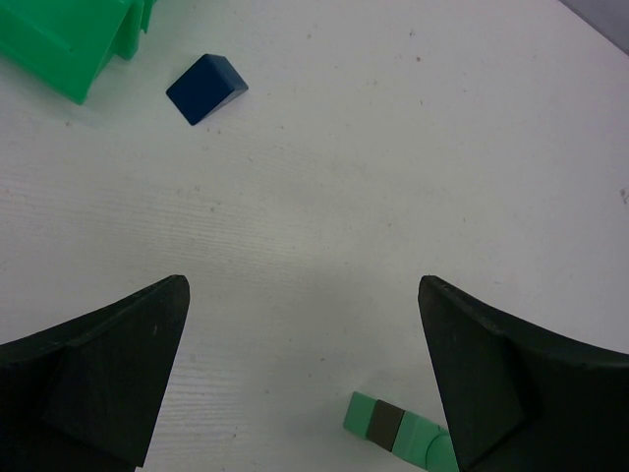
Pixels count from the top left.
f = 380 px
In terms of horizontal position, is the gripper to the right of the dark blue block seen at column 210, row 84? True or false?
true
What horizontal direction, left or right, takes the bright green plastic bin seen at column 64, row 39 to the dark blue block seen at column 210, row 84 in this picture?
right
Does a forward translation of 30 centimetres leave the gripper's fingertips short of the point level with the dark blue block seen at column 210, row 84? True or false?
false
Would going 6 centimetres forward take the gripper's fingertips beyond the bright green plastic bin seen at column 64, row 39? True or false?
false
